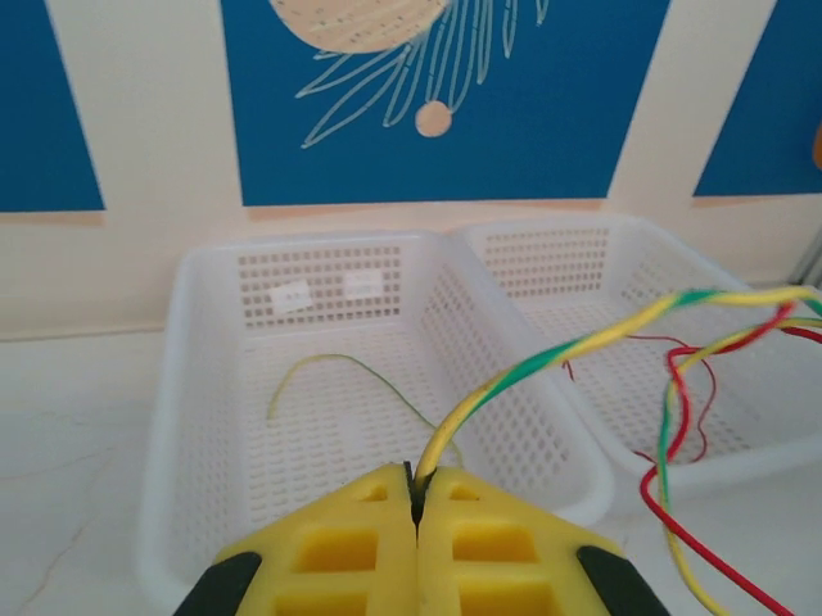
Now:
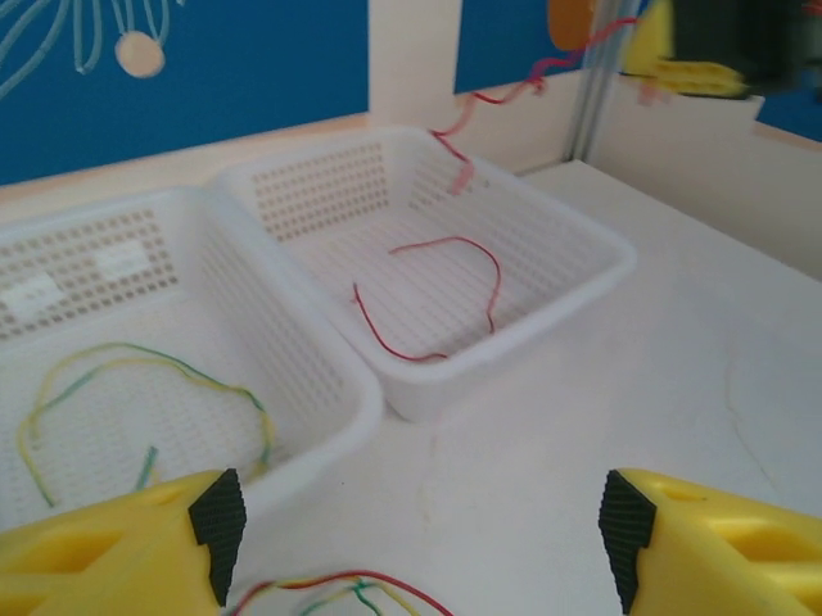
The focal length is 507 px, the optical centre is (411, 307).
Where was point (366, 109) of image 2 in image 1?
[604, 196]
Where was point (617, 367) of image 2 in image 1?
out of view
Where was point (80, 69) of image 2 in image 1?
[386, 125]
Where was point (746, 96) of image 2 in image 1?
out of view
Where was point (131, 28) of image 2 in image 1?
[434, 98]
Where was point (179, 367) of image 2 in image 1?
[390, 392]
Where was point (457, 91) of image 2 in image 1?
[697, 194]
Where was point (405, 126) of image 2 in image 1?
[636, 218]
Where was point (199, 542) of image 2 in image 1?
on the gripper
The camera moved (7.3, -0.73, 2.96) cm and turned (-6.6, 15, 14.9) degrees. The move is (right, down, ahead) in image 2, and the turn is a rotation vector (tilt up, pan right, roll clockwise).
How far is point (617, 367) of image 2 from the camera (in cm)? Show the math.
In image 1: out of view, so can't triangulate
Depth ≈ 46.7 cm
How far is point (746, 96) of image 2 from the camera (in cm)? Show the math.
In image 1: out of view, so can't triangulate
Depth ≈ 26.6 cm
